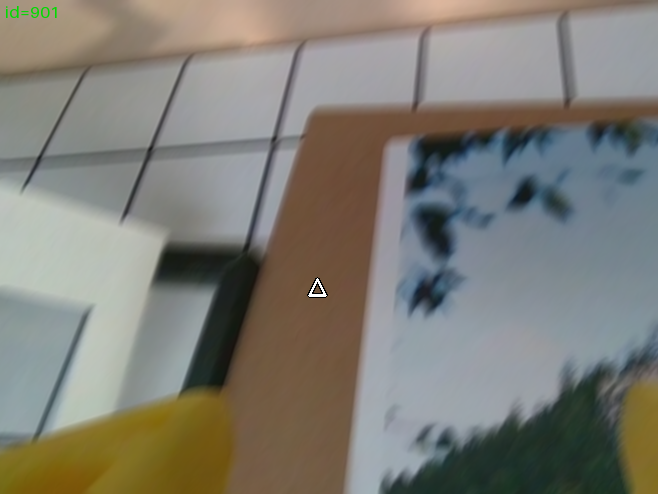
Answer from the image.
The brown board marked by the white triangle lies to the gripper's left.
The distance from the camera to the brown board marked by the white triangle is 33 centimetres.
